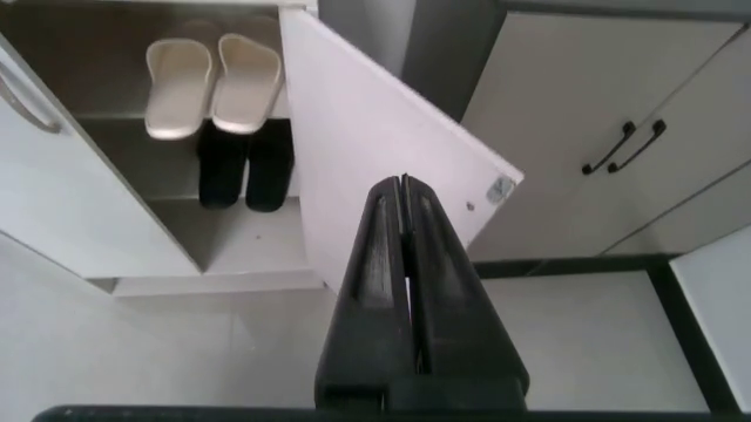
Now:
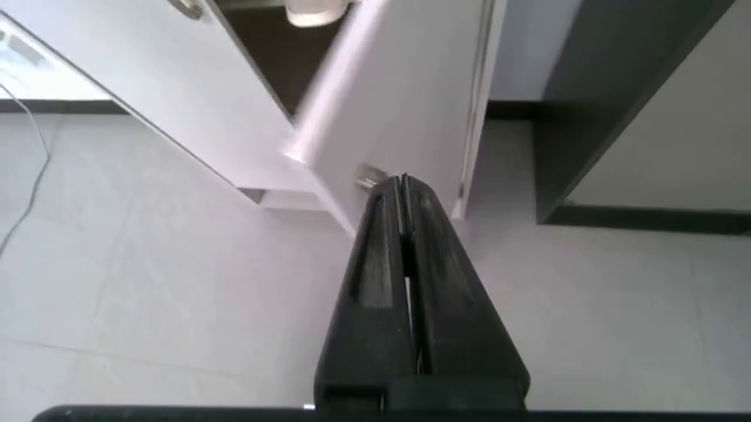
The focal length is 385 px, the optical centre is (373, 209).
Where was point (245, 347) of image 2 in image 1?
out of view
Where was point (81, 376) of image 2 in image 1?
out of view
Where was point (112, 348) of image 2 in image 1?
out of view
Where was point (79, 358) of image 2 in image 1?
out of view
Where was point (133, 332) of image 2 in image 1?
out of view
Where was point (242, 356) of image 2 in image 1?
out of view
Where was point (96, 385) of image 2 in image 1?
out of view
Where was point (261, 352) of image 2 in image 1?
out of view
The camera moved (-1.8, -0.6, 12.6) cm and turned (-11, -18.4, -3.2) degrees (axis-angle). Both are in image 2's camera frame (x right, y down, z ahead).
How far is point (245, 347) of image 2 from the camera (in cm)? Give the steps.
In image 1: out of view, so can't triangulate
Estimated depth ≈ 97.1 cm
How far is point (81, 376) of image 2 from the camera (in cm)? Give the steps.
In image 1: out of view, so can't triangulate
Estimated depth ≈ 102.9 cm
